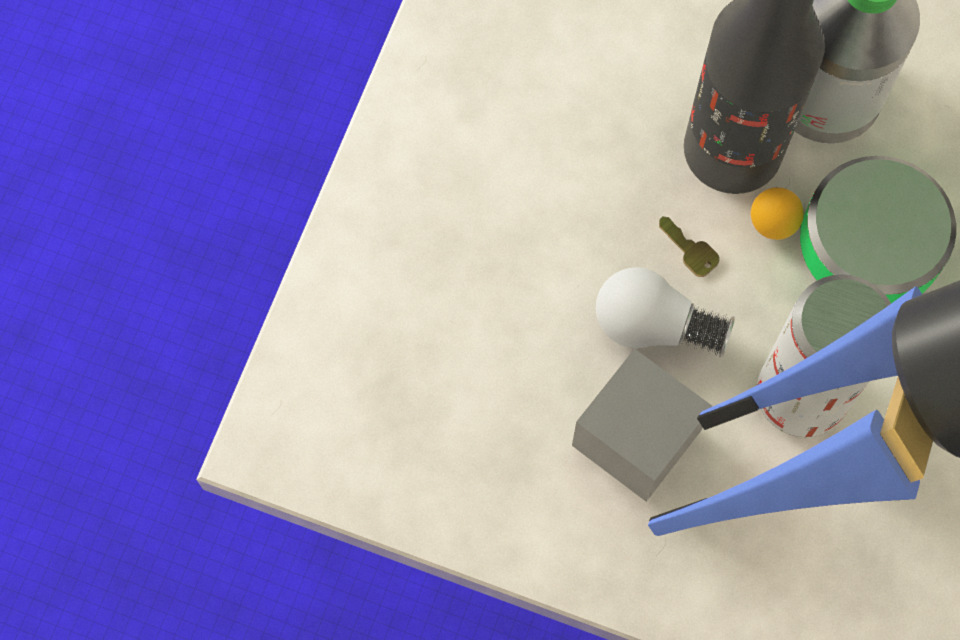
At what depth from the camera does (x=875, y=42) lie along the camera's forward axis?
0.964 m

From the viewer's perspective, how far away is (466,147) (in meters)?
1.068

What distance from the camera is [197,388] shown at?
1909 millimetres

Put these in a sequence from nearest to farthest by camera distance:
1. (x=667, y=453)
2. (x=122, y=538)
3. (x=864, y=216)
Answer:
1. (x=667, y=453)
2. (x=864, y=216)
3. (x=122, y=538)

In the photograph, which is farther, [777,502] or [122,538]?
[122,538]

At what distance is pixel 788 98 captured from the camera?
0.938 metres

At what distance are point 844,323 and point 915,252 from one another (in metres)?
0.139

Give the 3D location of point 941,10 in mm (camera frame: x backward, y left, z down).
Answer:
(-1096, -284, -191)

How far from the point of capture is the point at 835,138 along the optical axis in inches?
41.78

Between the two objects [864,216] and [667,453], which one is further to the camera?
[864,216]

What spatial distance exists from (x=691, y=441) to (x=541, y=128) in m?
0.214

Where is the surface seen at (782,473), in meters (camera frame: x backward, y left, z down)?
(-0.676, -0.115, 0.058)

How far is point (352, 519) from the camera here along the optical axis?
0.998 m

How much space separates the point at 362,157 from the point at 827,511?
1.123ft

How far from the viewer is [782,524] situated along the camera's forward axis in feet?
3.267

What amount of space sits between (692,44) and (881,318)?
396 millimetres

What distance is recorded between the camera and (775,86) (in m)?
0.923
